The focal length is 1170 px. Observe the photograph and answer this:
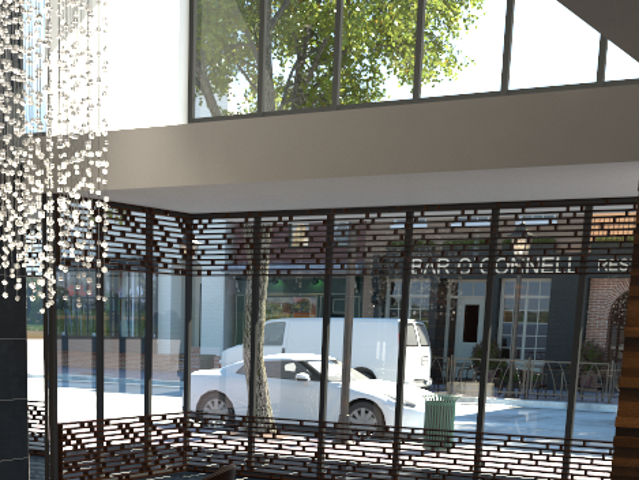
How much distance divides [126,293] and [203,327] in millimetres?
1182

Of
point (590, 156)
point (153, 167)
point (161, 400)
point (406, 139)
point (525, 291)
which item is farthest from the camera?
point (161, 400)

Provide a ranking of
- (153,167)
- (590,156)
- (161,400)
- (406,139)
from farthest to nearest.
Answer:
1. (161,400)
2. (153,167)
3. (406,139)
4. (590,156)

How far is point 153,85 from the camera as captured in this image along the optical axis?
42.5 feet

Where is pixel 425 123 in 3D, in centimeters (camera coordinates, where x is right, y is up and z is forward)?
(79, 82, 964)

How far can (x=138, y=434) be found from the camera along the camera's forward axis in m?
12.3

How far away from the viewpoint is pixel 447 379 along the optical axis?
38.8ft

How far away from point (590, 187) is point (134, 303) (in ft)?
15.5

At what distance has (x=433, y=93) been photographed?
12.2 meters

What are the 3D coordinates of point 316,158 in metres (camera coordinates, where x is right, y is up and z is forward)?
(-0.03, 0.61, 10.06)

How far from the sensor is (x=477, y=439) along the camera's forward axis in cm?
1156

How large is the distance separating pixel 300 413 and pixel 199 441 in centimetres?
134

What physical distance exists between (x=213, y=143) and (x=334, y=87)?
8.02ft

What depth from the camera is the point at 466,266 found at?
11.9 m

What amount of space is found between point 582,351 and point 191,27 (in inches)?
214

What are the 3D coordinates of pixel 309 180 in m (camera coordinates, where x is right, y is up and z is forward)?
(-0.09, 0.45, 10.19)

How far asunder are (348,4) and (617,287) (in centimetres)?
388

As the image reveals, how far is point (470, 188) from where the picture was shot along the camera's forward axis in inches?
419

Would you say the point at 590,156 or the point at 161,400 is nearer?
the point at 590,156

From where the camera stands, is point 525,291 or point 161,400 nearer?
point 525,291

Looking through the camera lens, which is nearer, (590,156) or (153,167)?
(590,156)

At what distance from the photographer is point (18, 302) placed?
10965 millimetres

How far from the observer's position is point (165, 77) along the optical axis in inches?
517
